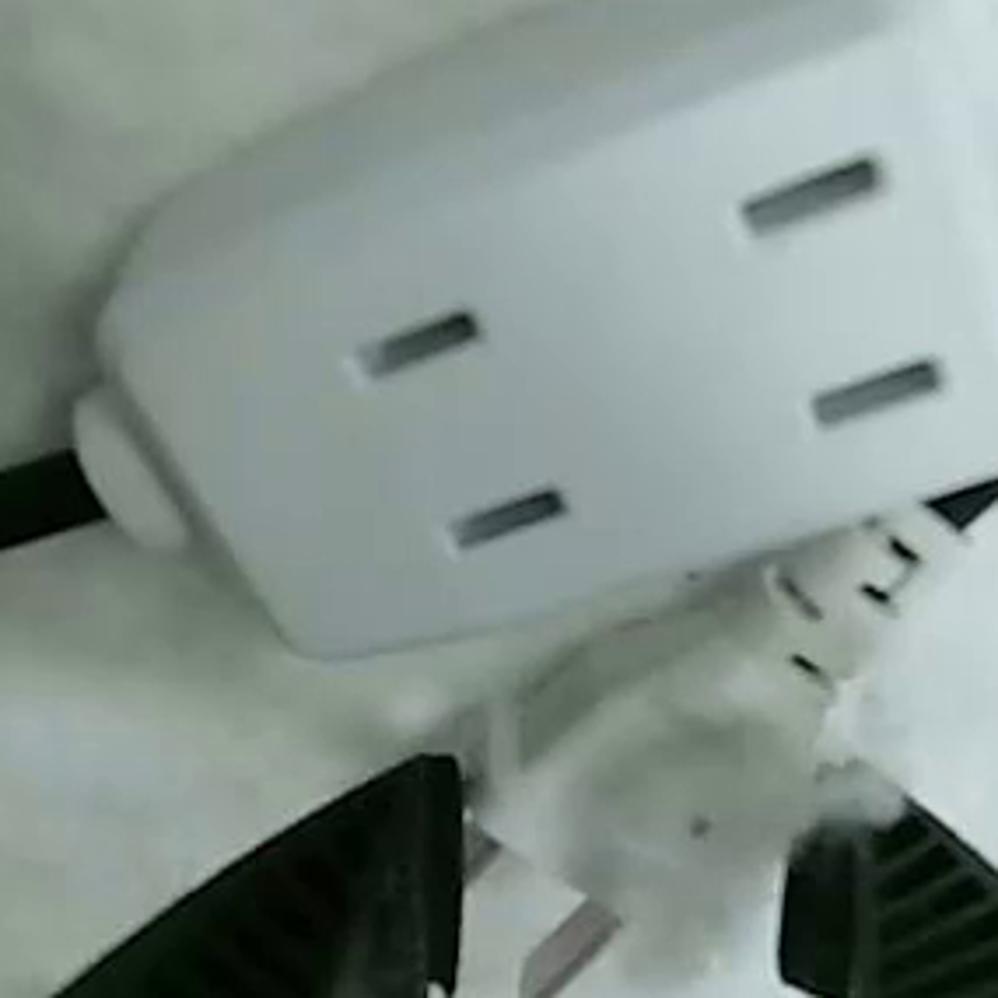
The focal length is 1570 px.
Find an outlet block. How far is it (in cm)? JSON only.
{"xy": [572, 299], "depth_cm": 8.3}
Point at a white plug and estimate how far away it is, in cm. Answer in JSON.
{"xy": [670, 800], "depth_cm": 11.7}
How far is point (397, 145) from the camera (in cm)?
8.5
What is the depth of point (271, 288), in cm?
8.3
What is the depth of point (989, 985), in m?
0.103
